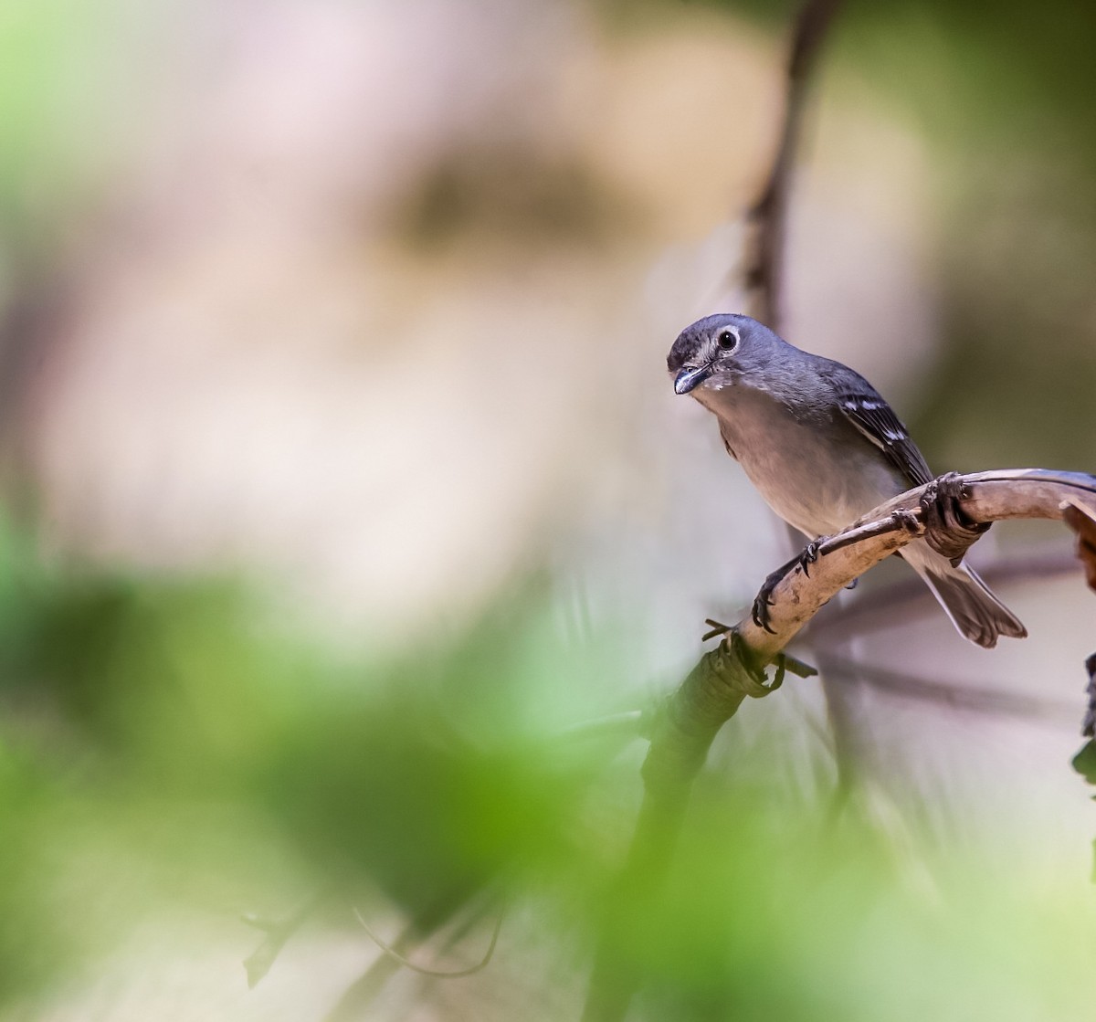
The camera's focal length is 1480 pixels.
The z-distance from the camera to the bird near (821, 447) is 14.4in.
